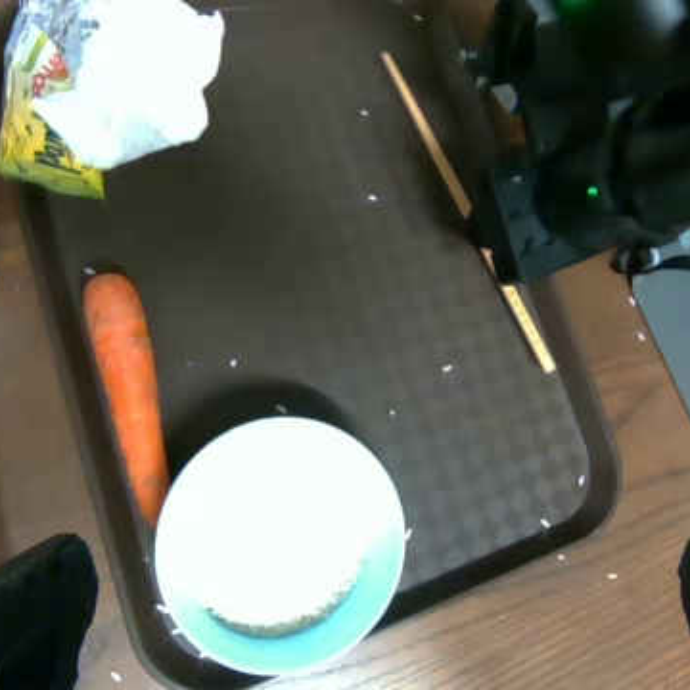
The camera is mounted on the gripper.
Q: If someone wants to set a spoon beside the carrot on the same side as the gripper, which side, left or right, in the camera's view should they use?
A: Right.
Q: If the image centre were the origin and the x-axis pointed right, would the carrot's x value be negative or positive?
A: Negative.
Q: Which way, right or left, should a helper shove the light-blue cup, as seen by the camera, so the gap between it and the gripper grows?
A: Left.
